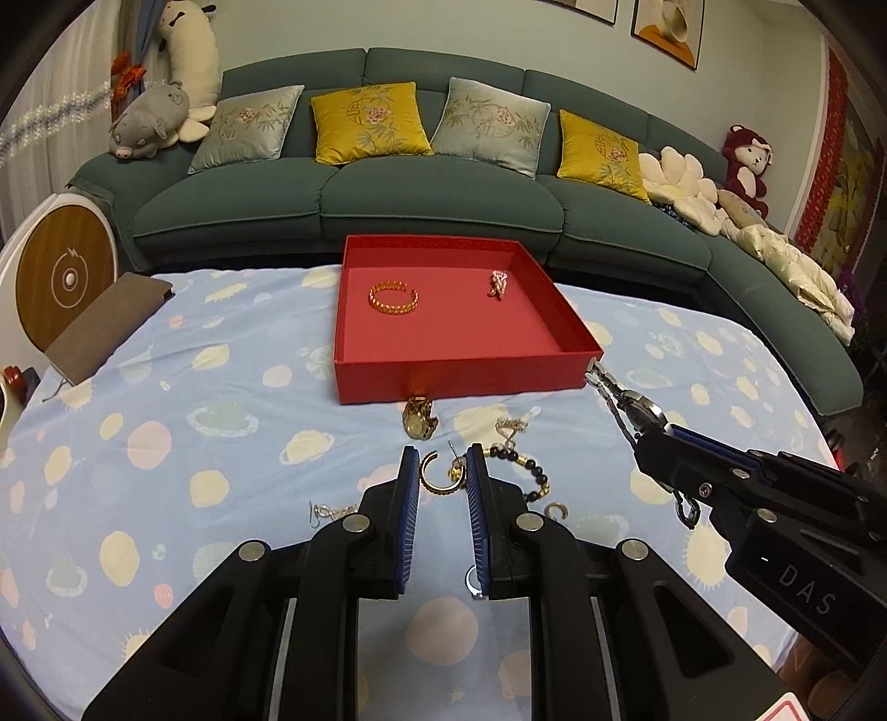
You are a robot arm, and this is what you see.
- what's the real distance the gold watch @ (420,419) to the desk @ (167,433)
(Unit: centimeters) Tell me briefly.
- About 23.0 cm.
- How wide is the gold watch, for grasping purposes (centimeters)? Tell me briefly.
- Maybe 2.8 cm.
